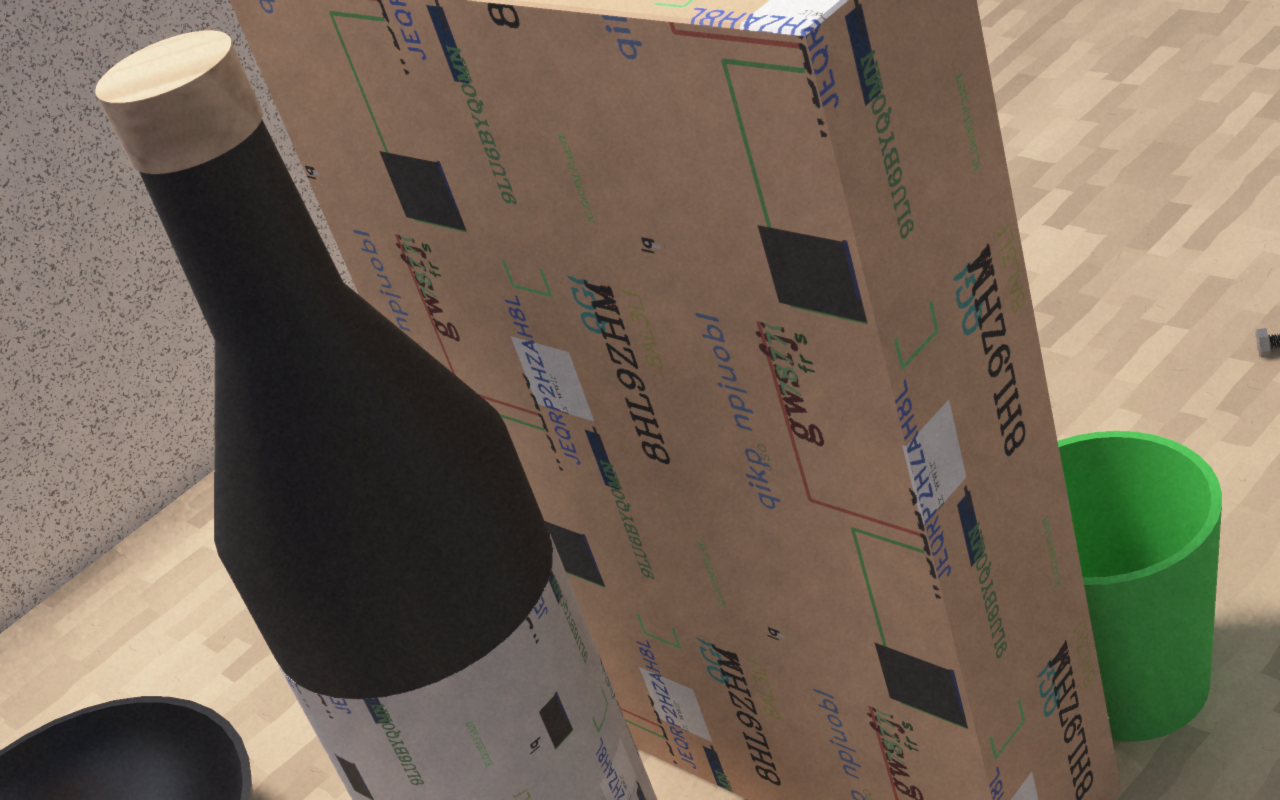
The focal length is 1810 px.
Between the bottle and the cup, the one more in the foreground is the bottle.
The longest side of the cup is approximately 9.0 cm.
